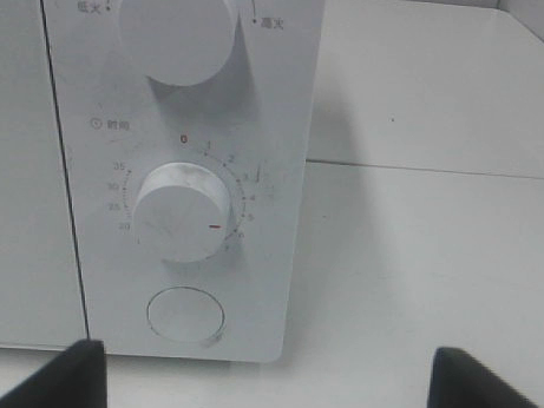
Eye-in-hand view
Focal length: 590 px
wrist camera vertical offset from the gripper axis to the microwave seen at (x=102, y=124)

Up by 3.1 cm.

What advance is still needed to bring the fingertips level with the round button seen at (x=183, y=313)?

14.1 cm.

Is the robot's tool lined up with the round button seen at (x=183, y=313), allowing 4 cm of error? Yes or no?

No.

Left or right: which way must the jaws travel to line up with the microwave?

Left.

